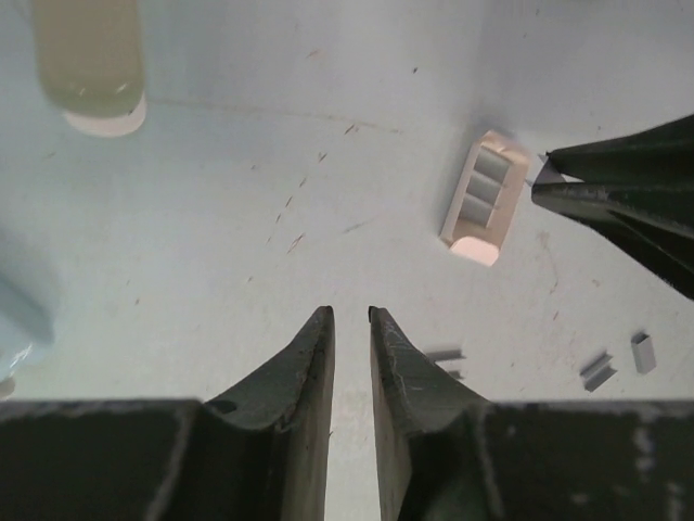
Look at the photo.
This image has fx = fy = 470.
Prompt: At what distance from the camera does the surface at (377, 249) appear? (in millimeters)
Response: about 241mm

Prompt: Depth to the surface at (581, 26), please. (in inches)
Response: about 10.4in

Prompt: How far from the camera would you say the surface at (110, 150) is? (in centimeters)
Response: about 19.2cm

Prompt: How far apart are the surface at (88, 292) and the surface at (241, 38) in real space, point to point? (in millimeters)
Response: about 127mm

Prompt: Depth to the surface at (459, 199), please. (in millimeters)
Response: about 241mm

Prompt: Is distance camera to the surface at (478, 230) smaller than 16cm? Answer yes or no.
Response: no

